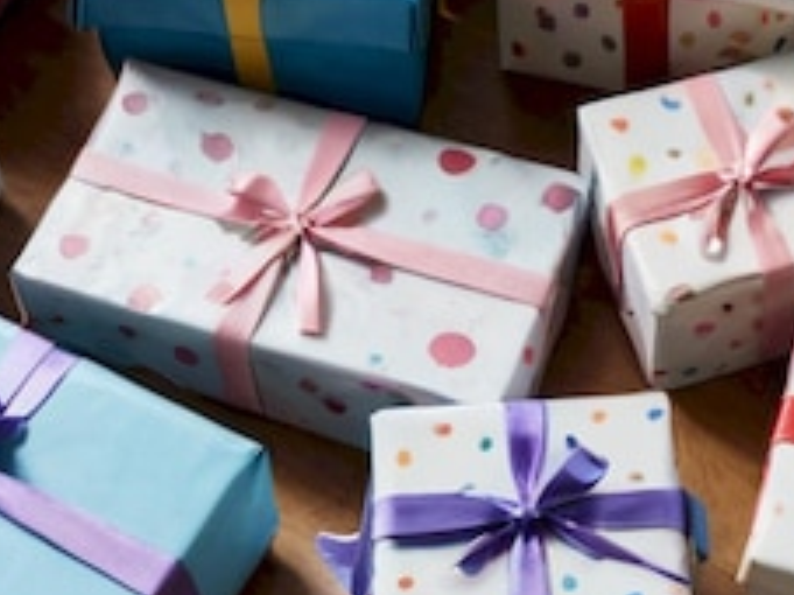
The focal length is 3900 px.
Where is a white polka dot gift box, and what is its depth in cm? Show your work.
Position in the image: (299, 253)
Endpoints: (40, 225), (564, 288)
Span in pixels = √((564 - 40)² + (288 - 225)²) = 528 px
Physical span ≈ 23.0 cm
Distance from the camera = focal length · physical span / span in pixels = 3900 · 23.0 / 528 = 169.9 cm
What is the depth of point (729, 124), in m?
1.72
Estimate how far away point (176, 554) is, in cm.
157.9
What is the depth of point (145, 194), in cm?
171.9
